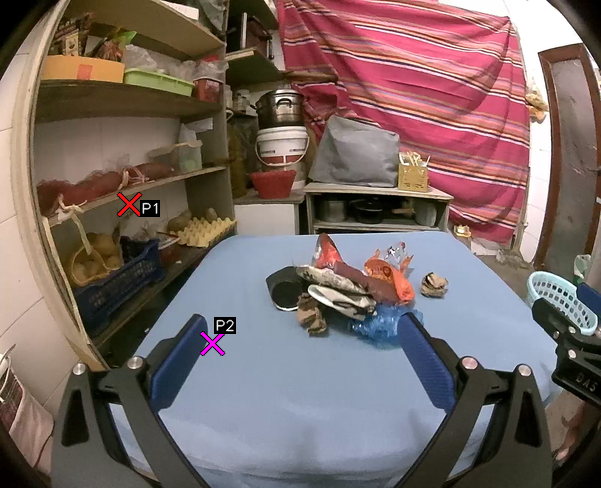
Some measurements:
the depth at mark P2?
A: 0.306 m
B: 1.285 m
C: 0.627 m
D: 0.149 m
A
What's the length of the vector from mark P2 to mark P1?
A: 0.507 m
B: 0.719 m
B
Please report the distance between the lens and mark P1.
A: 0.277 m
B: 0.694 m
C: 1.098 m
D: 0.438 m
B
